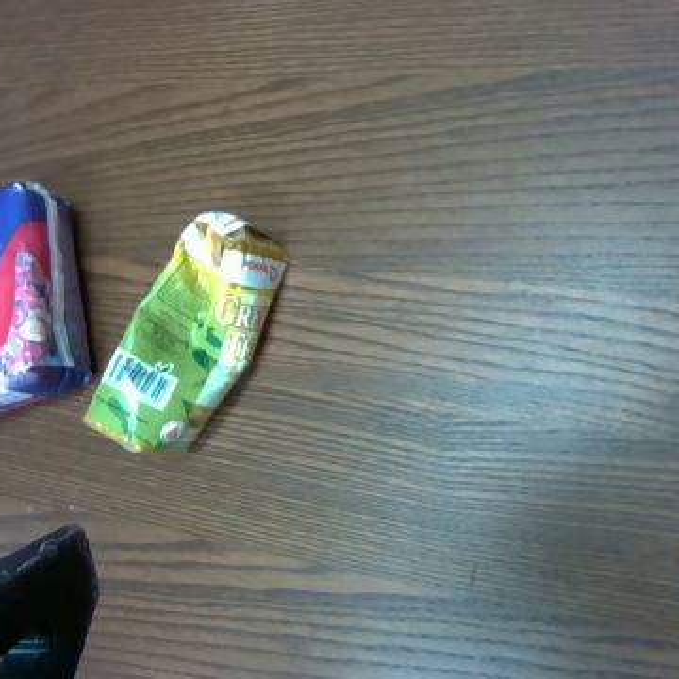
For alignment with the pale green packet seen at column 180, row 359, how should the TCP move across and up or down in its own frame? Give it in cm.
Shift 11.2 centimeters left and 7.6 centimeters down.
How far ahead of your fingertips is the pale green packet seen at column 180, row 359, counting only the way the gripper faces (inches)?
Something like 8.7 inches.
